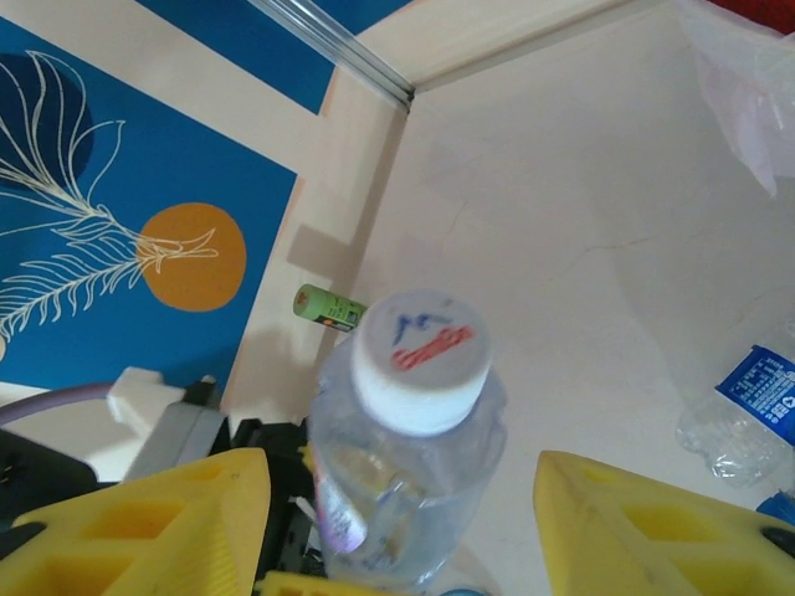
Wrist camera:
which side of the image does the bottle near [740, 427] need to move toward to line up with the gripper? left
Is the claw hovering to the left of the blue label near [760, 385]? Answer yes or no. yes
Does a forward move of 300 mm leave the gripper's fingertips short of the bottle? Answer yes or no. no
